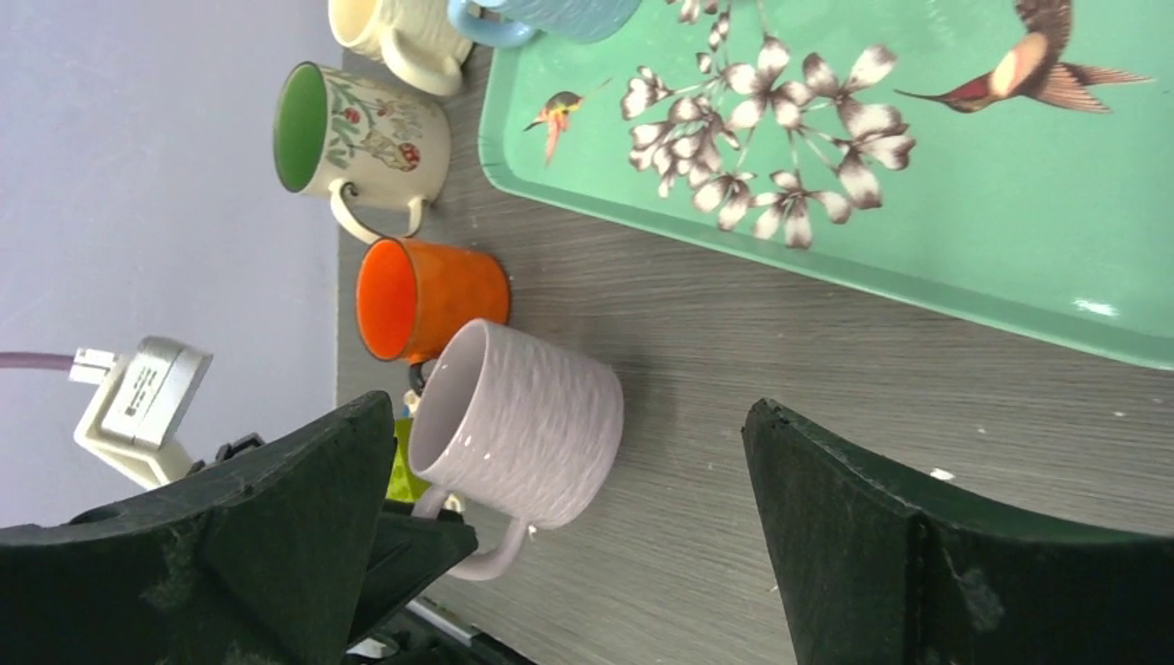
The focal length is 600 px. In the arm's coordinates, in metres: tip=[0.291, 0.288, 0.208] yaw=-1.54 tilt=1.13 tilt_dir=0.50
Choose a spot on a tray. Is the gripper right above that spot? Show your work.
Tray: pixel (886, 208)
Where the gripper would land: (849, 395)
Error right in the picture ≈ 0.023 m
Error up in the picture ≈ 0.086 m
Picture right, in the arm's axes = (cos(yaw), sin(yaw)) = (cos(-1.54), sin(-1.54)) = (0.031, -1.000)
Picture up, in the arm's axes = (-sin(yaw), cos(yaw)) = (1.000, 0.031)
Move = error right × picture right + error up × picture up = 0.023 × (0.031, -1.000) + 0.086 × (1.000, 0.031) = (0.087, -0.020) m
Goal = tip + move = (0.291, 0.288) + (0.087, -0.020) = (0.378, 0.268) m
Distance to move = √(0.087² + (-0.020)²) = 0.089 m
Lined up (within 0.02 m)? 0.089 ≥ 0.02, so no
